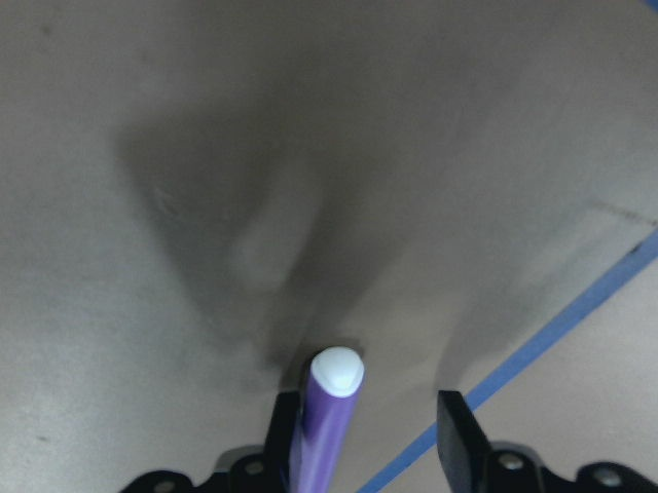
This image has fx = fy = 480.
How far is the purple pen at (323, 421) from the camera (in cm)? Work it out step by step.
Real size ≈ 1.4 cm
Endpoints: (302, 416), (348, 427)
Size in pixels = √((348 - 302)² + (427 - 416)²) = 47 px
Distance = focal length · real size / size in pixels = 480 · 1.4 / 47 = 14.3 cm
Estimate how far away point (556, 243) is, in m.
0.125
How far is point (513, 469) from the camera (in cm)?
10.8
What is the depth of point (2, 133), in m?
0.087
